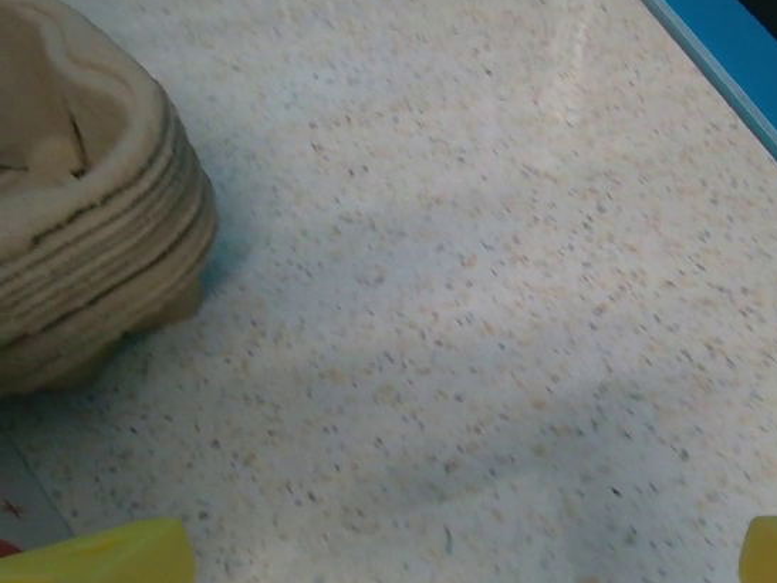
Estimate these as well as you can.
Query: The brown moulded-pulp cup carrier — how much sideways and how much up or down to line up?
Result: 8.8 cm to the left, then 4.6 cm up.
Query: What is the projected distance from the fingertips to the brown moulded-pulp cup carrier along the approach direction?
Result: 6.9 cm.
